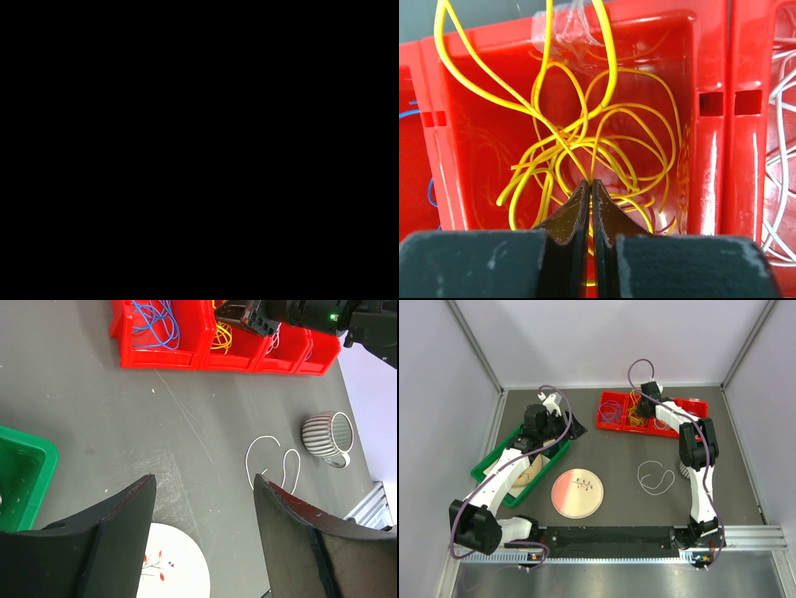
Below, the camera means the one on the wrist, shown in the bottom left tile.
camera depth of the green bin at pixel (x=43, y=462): 23.0 centimeters
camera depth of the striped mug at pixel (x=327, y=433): 48.7 centimeters
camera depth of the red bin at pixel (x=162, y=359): 33.5 centimeters
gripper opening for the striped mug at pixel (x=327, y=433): 11.1 centimeters
